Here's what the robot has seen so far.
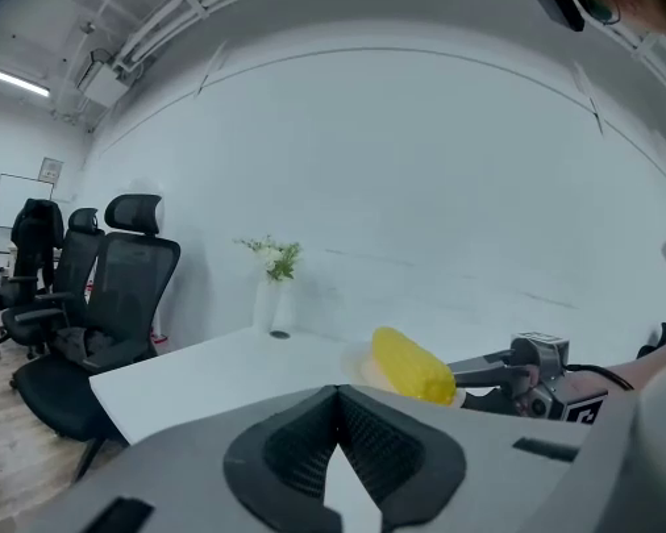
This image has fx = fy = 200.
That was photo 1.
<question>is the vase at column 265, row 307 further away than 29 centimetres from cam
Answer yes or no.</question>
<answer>Yes.</answer>
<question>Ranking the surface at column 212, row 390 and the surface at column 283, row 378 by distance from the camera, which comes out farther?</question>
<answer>The surface at column 283, row 378.</answer>
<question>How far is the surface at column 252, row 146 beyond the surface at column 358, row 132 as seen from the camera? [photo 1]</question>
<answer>13.4 centimetres.</answer>
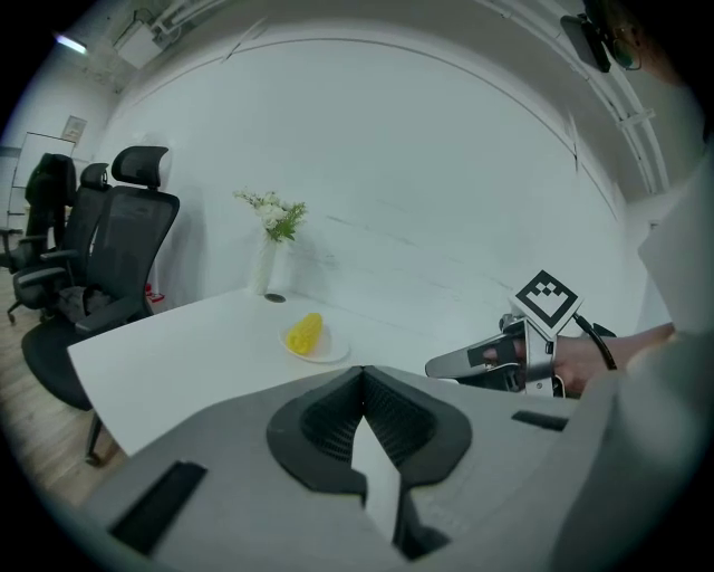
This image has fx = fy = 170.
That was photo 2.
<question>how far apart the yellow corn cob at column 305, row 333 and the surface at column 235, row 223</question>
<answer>63.2 centimetres.</answer>
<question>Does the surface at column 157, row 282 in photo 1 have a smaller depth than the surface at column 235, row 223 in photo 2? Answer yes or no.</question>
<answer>No.</answer>
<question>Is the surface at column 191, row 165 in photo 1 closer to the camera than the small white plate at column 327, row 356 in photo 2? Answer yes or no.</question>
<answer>No.</answer>
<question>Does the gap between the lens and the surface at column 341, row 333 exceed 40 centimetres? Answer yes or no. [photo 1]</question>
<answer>Yes.</answer>
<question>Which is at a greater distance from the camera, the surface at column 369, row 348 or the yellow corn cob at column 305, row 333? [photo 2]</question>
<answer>The surface at column 369, row 348.</answer>
